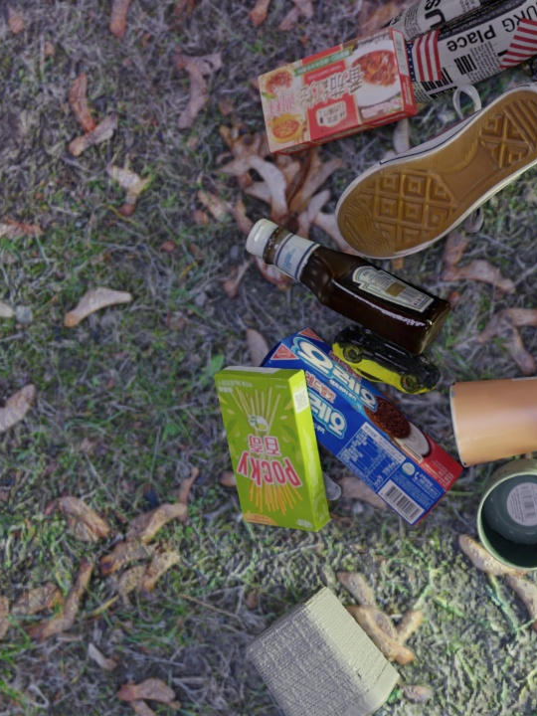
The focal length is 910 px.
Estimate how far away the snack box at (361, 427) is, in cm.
84.8
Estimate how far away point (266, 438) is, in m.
0.834
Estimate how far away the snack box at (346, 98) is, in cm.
83.6
